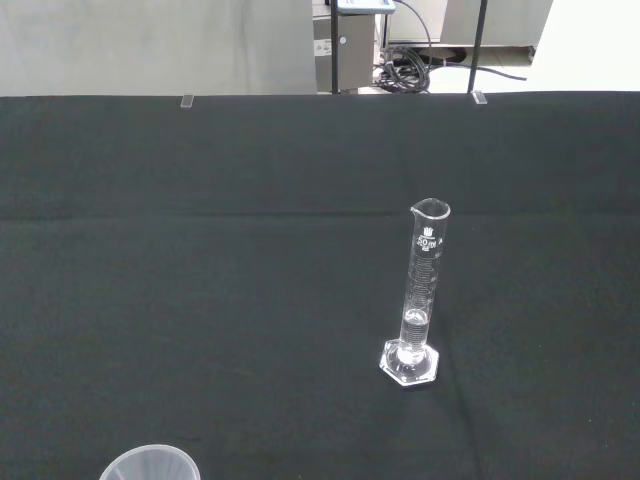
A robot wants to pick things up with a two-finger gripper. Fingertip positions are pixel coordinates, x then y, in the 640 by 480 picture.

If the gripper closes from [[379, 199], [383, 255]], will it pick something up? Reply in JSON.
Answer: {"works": false, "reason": "misses"}

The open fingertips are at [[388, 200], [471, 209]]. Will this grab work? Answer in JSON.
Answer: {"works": false, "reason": "misses"}

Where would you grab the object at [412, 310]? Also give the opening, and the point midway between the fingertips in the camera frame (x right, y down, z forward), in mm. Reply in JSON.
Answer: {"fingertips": [[396, 229], [457, 239]], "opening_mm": 51, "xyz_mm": [87, -5, 514]}

